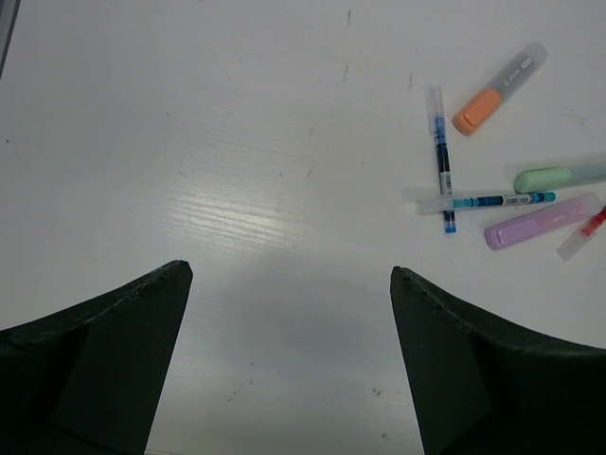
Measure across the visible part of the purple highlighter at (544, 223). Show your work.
Real size ≈ 2.2 cm
Edges: (540, 210), (547, 231)
Apparent size = √((547 − 540)² + (231 − 210)²) = 22 px
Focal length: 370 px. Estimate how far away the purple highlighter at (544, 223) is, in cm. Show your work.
Depth = focal length × real size ÷ apparent size = 370 × 2.2 ÷ 22 = 37.0 cm
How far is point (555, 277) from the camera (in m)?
0.360
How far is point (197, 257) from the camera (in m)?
0.334
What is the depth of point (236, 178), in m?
0.341
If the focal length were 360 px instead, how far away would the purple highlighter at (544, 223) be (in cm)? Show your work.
Depth = focal length × real size ÷ apparent size = 360 × 2.2 ÷ 22 = 36.0 cm
